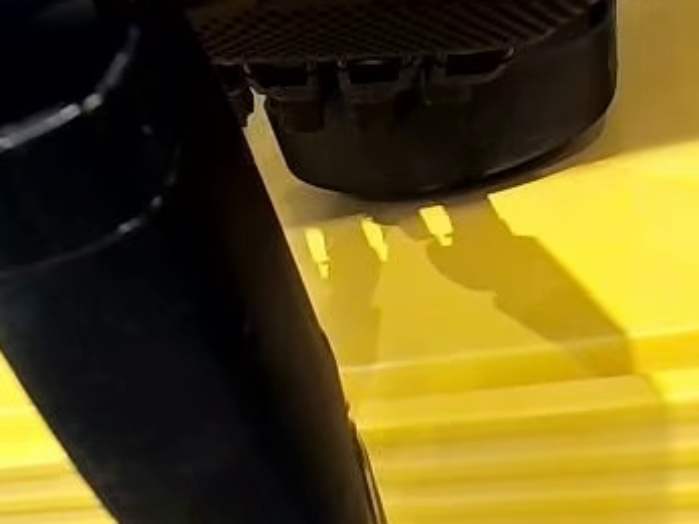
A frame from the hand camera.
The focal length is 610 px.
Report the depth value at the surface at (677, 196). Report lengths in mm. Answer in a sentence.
The camera is 170 millimetres from the surface at (677, 196).

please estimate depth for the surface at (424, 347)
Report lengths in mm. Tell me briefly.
Close to 137 millimetres.

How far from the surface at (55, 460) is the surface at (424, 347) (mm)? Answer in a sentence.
They're about 87 millimetres apart.

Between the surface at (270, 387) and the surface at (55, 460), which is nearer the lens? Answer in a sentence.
That's the surface at (270, 387).

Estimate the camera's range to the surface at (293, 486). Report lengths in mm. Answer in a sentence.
The camera is 66 millimetres from the surface at (293, 486).

